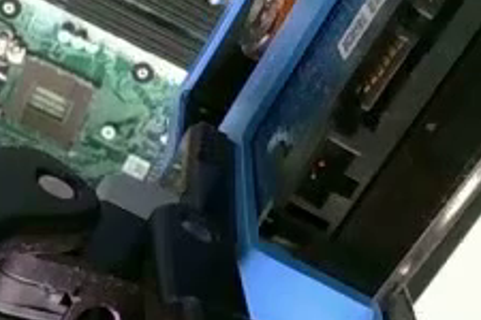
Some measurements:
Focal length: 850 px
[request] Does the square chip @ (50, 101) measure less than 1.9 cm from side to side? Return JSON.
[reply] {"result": false}
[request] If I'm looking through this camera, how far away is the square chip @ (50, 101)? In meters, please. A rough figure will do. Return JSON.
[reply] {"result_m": 0.46}
